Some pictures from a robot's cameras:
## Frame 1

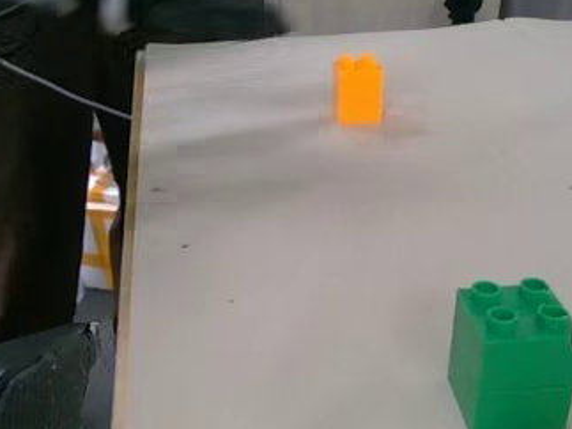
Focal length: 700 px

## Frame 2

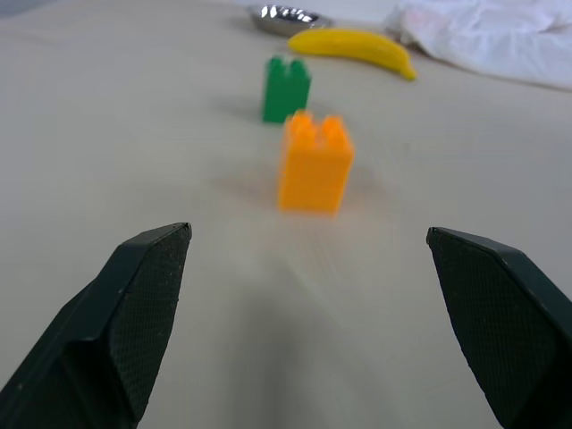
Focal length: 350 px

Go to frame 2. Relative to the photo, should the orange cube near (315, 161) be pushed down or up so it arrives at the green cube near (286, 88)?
up
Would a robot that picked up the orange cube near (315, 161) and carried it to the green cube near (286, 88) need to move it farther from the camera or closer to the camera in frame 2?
farther
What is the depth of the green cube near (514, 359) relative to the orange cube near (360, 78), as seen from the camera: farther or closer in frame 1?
closer
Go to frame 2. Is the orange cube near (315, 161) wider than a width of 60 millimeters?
no
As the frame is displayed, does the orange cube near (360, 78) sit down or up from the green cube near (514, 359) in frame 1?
up
